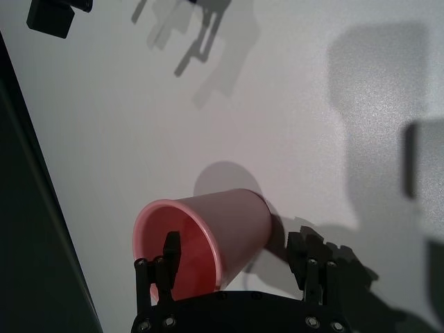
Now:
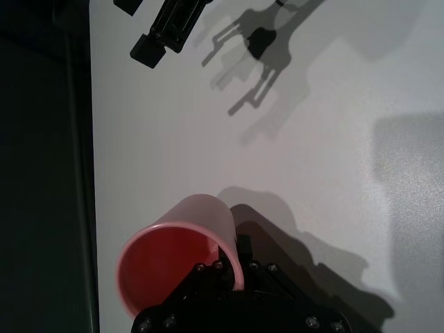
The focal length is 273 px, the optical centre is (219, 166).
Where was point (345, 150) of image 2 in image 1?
[309, 94]
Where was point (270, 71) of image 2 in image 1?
[211, 14]
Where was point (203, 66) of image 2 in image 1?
[134, 22]
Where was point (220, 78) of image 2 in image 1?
[157, 34]
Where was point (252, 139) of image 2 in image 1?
[208, 99]
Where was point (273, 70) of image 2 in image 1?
[214, 13]
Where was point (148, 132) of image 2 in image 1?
[94, 112]
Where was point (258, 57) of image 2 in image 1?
[194, 1]
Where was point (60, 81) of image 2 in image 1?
out of view
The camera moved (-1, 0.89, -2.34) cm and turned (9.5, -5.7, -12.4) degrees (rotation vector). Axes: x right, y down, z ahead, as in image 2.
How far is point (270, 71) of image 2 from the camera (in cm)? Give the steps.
Same point in image 1: (211, 14)
Lens distortion: small
Without the rotation = (211, 14) rotated by (-9.5, 5.7, 12.4) degrees = (264, 72)
Parallax in x = 264 - 270 = -6 px, too small to triangulate
Depth ≈ 25.8 cm
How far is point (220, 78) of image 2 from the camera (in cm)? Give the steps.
Same point in image 1: (157, 34)
Lens distortion: small
Without the rotation = (157, 34) rotated by (-9.5, 5.7, 12.4) degrees = (211, 81)
Parallax in x = 211 - 220 = -9 px, too small to triangulate
Depth ≈ 30.0 cm
